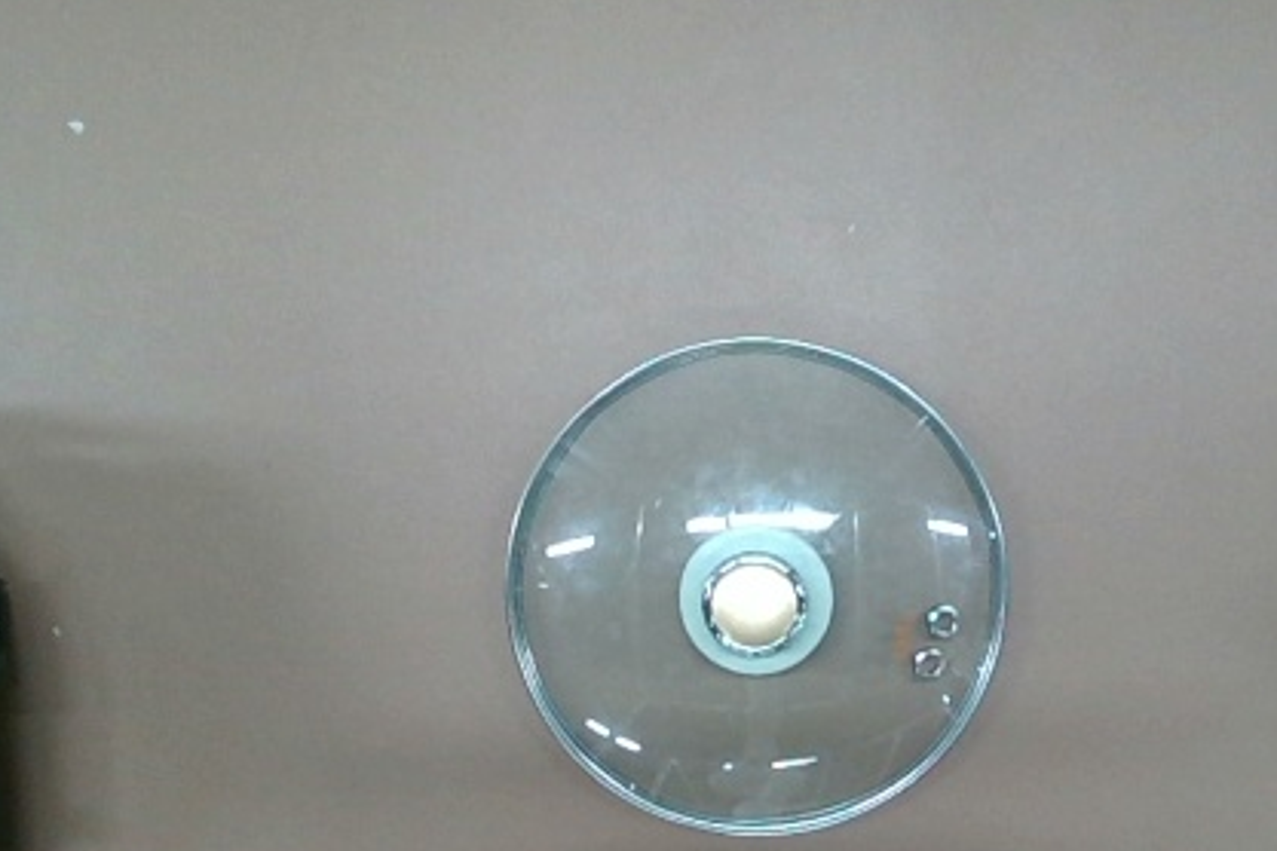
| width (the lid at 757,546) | 23.7 cm. |
